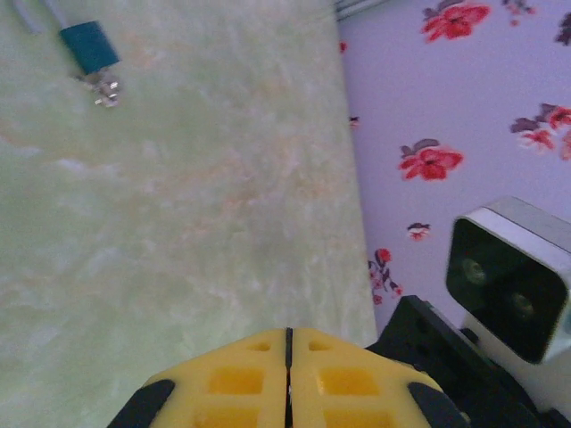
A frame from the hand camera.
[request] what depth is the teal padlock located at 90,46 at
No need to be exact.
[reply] ~20 cm
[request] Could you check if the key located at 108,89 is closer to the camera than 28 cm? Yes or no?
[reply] Yes
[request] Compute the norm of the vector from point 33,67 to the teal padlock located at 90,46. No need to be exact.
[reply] ~3 cm
